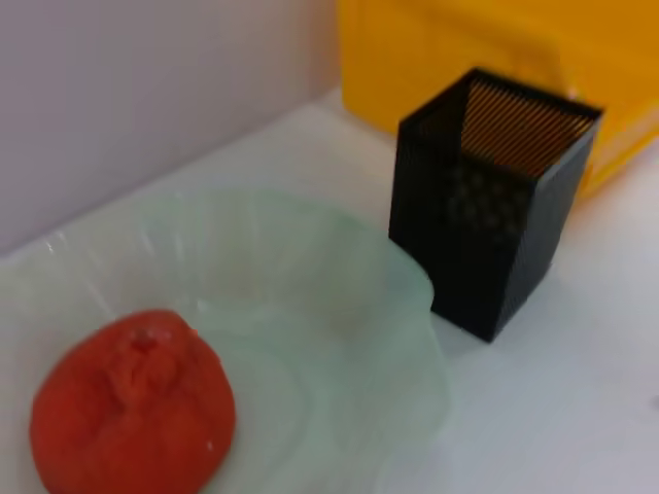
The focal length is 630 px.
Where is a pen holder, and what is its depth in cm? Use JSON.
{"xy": [484, 206], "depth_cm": 29.2}
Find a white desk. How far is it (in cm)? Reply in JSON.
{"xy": [577, 402], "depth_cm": 30.8}
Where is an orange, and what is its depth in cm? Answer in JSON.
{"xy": [132, 407], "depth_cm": 24.2}
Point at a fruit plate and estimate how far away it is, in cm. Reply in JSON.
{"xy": [350, 341], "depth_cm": 32.2}
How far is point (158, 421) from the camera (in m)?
0.25
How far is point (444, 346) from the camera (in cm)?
33.1
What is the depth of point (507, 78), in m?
0.31
